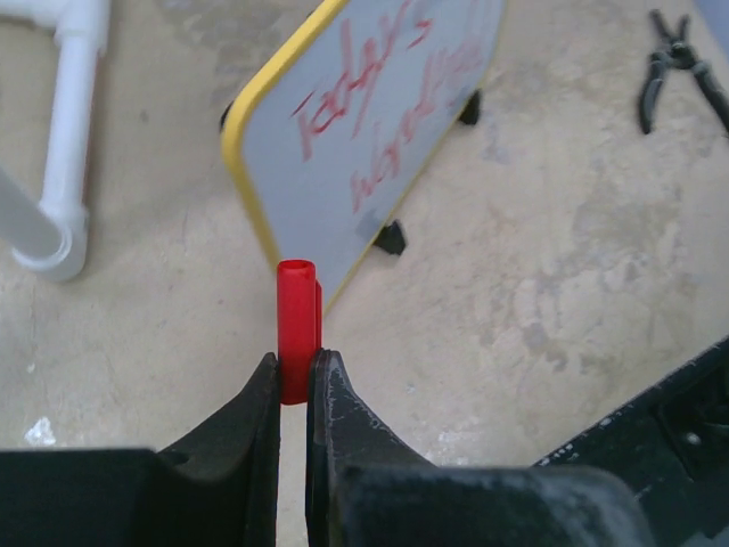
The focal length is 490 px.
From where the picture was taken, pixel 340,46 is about 7.6 inches away.
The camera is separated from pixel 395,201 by 14.7 inches.
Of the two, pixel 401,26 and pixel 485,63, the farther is pixel 485,63.
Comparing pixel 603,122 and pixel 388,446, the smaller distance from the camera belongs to pixel 388,446.
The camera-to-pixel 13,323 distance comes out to 11.9 inches.
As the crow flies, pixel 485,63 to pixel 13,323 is 16.2 inches.
